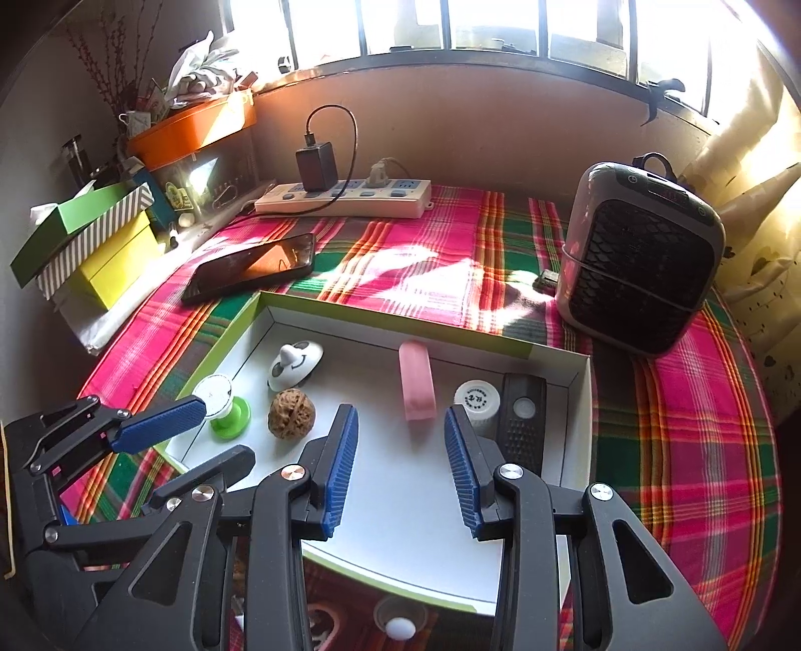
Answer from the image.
1. For this image, determine the depth of the white cap located at 479,398. Measure in centimeters. Tell me briefly.
17 cm from the camera.
2. For a two-finger grasp, how wide is the pink clip located at 415,364 (centimeters)? Tell me briefly.
Probably around 2 cm.
3. distance from camera to the walnut located at 290,419 (centimeters)? Tell me briefly.
The camera is 16 cm from the walnut located at 290,419.
4. Compute the real length of the pink clip located at 415,364. Measure in centimeters. Tell me briefly.
Estimated 5 cm.
5. How far is the walnut located at 290,419 away from the pink clip located at 415,364 (centimeters)? Tell me briefly.
roughly 8 cm
